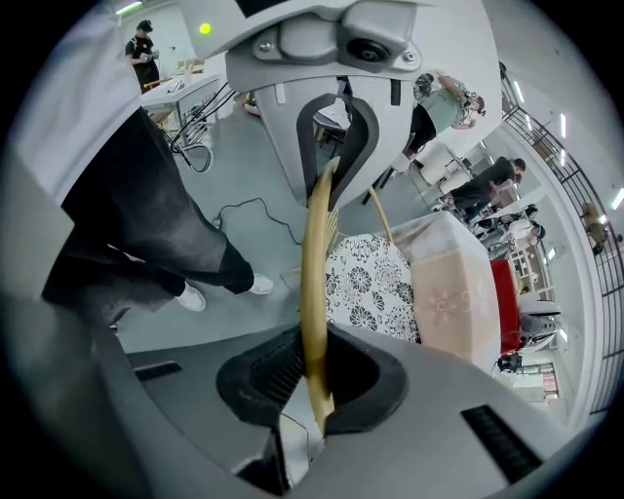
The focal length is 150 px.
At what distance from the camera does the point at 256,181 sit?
0.94 m

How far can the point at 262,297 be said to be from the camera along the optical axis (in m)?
0.72

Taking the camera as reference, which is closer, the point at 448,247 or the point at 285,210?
the point at 448,247

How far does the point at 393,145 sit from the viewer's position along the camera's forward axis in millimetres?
76

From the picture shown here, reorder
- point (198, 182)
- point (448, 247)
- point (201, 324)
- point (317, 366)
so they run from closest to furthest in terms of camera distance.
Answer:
point (317, 366) → point (448, 247) → point (201, 324) → point (198, 182)

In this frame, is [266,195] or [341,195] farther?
[266,195]

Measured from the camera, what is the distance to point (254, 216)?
852mm

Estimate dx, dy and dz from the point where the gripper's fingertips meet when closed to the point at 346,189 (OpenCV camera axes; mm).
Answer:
(32, -101, 4)

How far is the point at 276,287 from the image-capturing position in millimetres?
762

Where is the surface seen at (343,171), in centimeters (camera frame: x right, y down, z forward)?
(2.2, -6.1, 10.4)

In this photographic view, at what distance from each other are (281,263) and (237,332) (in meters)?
0.43

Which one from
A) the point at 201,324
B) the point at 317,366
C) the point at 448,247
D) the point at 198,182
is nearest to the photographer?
the point at 317,366

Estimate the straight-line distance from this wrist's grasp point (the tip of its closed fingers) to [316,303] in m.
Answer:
0.02

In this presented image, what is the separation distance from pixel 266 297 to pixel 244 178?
0.82 m

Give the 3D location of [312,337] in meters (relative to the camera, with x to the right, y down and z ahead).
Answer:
(-0.002, 0.058, 0.089)

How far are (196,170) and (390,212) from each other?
175.9cm

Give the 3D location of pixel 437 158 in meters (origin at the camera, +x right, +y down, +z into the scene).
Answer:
(2.229, -1.675, 1.960)

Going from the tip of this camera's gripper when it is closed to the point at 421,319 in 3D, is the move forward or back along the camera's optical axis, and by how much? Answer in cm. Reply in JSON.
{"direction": "forward", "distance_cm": 32.0}

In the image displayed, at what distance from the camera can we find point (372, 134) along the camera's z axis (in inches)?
2.83

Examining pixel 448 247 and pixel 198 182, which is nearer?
pixel 448 247

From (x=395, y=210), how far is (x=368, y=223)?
0.55m

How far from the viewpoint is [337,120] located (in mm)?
867

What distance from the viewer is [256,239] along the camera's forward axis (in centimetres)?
81.2

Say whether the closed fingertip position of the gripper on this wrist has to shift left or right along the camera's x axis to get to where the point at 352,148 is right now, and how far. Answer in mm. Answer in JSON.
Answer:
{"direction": "right", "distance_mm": 35}

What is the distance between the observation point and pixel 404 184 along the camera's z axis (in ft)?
5.95

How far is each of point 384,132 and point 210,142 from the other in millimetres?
1580

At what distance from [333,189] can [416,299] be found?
56.3cm
